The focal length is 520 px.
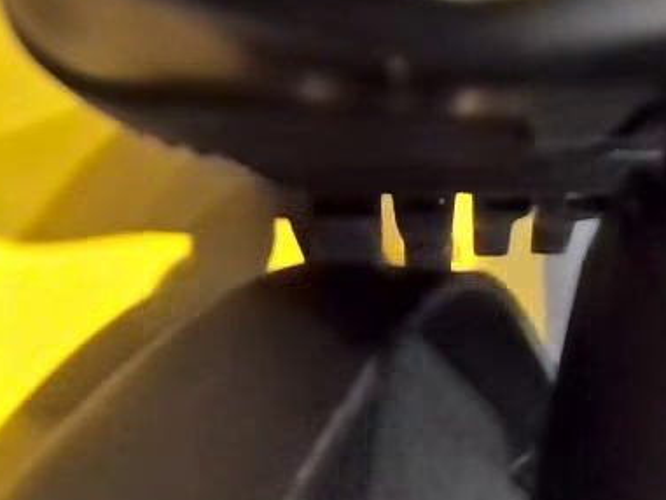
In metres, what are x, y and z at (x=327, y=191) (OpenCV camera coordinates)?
(-0.001, -0.009, 0.088)

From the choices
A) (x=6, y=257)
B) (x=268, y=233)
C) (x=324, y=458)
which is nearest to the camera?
(x=324, y=458)

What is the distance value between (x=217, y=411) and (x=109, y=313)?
1.55 inches

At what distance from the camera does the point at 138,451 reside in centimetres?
6.7

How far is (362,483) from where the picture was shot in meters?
0.069

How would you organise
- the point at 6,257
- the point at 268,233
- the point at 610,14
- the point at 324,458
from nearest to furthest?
the point at 610,14, the point at 324,458, the point at 6,257, the point at 268,233

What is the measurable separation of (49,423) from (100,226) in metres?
0.032

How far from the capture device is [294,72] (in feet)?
0.174

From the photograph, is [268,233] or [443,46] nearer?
[443,46]

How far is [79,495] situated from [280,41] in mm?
55

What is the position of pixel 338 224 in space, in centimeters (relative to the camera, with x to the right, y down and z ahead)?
(0.1, -0.5, 11.2)

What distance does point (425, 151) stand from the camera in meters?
0.063

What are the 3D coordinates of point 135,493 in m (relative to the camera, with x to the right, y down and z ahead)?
(-0.022, 0.028, 0.063)

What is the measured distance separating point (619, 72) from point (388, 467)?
0.059 metres

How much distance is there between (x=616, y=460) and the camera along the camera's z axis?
5.0 centimetres

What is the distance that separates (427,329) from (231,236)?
0.053 meters

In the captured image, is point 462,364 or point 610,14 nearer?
point 610,14

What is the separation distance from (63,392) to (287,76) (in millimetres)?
68

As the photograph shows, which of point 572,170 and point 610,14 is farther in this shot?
point 572,170

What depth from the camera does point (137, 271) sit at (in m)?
0.101

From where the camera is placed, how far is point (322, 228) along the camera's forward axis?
11.4 centimetres

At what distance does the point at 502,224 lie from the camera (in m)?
0.125

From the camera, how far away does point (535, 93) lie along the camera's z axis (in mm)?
48
